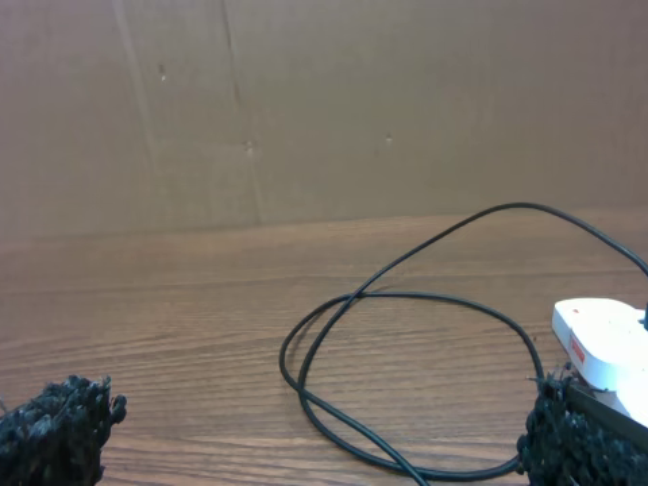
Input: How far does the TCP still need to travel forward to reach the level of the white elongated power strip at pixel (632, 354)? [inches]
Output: 5.7 inches
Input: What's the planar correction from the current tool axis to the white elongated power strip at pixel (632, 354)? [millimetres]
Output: 191 millimetres to the right, 105 millimetres down
